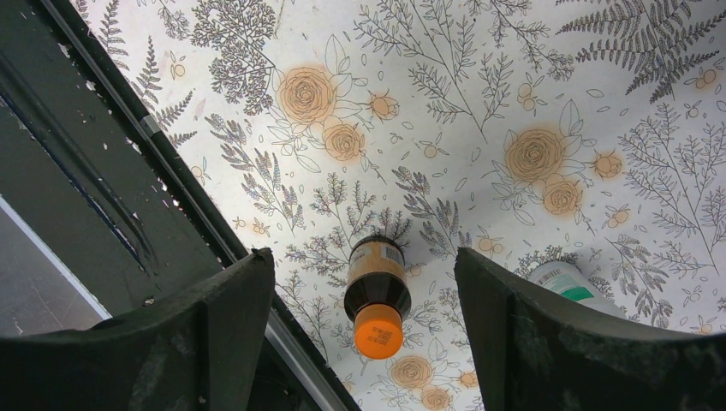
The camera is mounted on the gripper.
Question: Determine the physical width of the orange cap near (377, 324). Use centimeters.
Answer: ~3 centimeters

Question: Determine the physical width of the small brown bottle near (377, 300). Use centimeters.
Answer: ~4 centimeters

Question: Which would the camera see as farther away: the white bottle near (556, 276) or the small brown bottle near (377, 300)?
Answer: the white bottle

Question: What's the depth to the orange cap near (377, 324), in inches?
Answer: ~8 inches

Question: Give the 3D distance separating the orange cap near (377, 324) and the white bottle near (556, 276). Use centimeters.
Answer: ~16 centimeters

